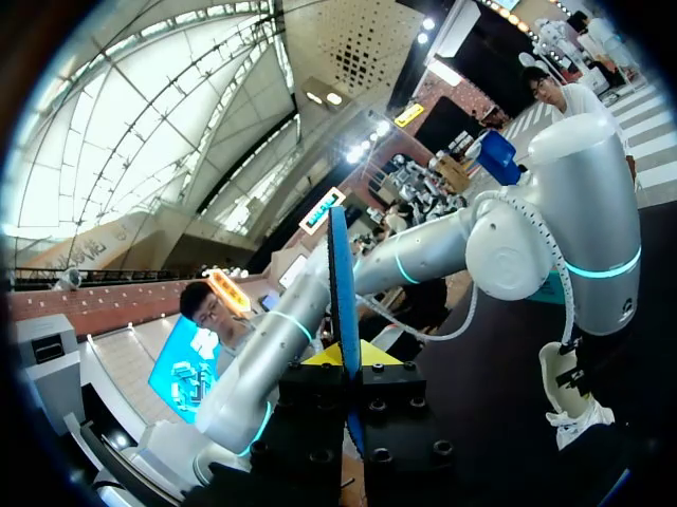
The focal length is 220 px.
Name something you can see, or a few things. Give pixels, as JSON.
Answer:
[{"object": "insole", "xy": [339, 275]}]

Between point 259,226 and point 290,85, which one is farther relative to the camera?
point 259,226

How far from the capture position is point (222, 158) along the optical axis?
182.11 inches

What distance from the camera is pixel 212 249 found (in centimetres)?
603.3

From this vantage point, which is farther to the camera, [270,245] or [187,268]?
[270,245]

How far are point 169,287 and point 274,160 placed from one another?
497.5 cm

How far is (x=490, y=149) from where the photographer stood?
2278 mm

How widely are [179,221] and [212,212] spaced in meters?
1.16

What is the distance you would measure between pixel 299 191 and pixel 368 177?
2.57m

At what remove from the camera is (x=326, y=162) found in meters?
7.05

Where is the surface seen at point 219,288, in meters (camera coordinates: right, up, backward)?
(-3.284, -0.714, -4.735)

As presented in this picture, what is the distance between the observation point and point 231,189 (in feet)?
18.12

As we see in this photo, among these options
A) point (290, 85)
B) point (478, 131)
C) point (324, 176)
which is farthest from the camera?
point (324, 176)

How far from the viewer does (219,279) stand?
484.9 centimetres

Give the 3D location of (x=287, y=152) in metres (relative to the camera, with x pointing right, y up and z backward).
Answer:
(-2.214, 3.596, -6.619)

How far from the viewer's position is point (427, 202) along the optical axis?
4.83m

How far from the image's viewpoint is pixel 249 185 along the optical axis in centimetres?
605.8

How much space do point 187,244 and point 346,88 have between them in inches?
259.07
